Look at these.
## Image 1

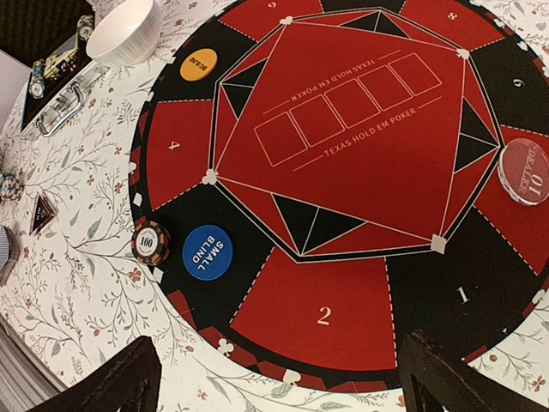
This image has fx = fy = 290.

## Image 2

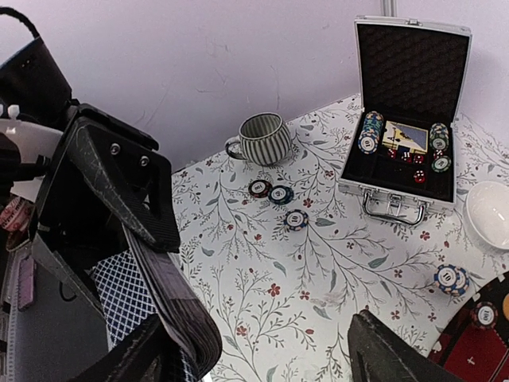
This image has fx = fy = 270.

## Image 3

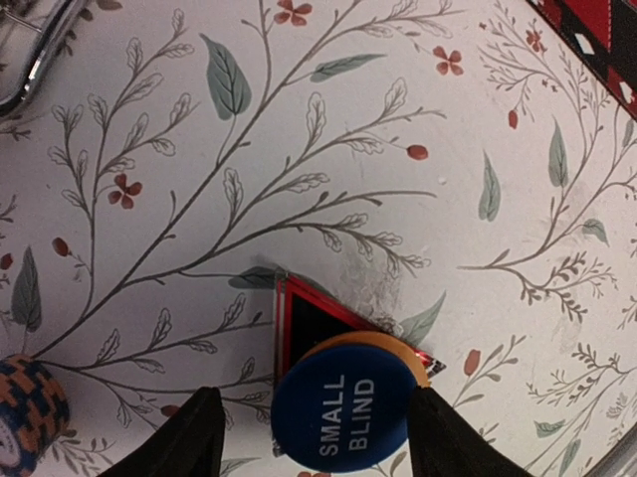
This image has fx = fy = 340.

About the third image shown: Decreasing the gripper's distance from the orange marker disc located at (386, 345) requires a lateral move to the right.
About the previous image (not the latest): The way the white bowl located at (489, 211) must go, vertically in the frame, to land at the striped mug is up.
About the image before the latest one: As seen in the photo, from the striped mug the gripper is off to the left.
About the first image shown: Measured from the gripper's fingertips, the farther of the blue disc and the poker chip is the poker chip.
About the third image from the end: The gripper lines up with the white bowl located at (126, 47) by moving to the left.
